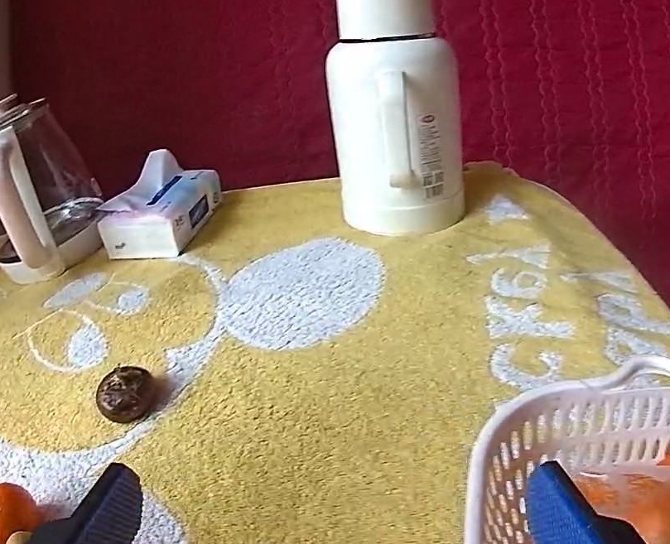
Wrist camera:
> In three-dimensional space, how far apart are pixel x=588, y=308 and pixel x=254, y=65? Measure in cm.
83.1cm
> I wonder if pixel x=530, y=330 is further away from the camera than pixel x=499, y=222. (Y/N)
N
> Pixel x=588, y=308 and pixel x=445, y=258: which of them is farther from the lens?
pixel x=445, y=258
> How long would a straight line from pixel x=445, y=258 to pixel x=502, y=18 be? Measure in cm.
70.3cm
